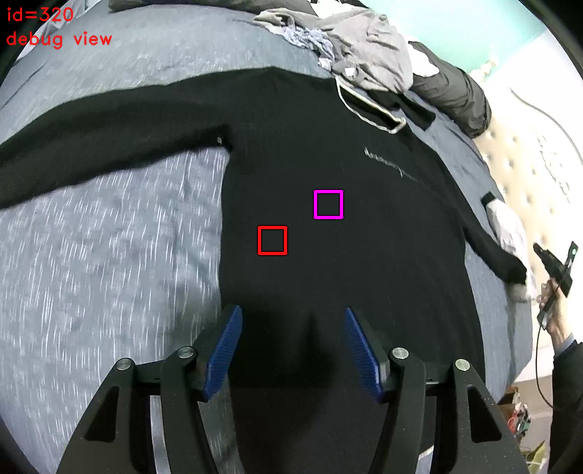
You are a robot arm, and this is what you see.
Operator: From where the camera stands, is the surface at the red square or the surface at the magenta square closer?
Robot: Should be the surface at the red square.
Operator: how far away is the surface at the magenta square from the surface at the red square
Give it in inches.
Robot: It comes to 2.9 inches.
